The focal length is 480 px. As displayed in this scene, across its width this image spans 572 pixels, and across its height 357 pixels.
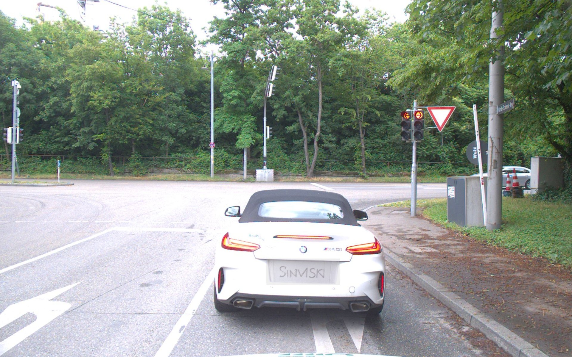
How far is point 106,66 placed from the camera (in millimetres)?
35612

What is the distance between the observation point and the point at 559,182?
19597mm

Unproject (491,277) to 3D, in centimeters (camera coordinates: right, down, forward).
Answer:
(285, 138, 683)

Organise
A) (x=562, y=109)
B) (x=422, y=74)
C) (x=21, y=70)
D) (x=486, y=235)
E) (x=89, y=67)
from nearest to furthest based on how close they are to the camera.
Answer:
(x=486, y=235) < (x=422, y=74) < (x=562, y=109) < (x=89, y=67) < (x=21, y=70)

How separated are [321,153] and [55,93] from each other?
2225cm

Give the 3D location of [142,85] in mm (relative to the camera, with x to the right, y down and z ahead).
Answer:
(-12709, -7359, 41264)

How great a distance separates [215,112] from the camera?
43.8m

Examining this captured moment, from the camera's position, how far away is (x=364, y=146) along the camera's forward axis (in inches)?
1577

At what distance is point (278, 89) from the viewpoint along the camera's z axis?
41068 mm

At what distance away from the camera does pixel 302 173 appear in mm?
40774

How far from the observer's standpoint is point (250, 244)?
4.76 m

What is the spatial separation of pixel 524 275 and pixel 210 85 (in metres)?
41.1

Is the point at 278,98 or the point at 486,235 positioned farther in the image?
the point at 278,98

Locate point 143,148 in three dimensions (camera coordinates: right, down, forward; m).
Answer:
(-12.90, -2.26, 42.14)

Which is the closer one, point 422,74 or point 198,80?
point 422,74

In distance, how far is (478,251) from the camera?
900 cm

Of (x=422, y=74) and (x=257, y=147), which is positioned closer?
(x=422, y=74)

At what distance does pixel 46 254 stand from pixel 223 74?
3347cm

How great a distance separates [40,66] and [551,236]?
38769 mm

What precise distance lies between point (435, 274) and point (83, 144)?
120ft

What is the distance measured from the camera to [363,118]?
4390 centimetres

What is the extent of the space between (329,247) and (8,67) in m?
40.4

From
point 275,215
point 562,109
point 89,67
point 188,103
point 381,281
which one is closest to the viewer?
point 381,281
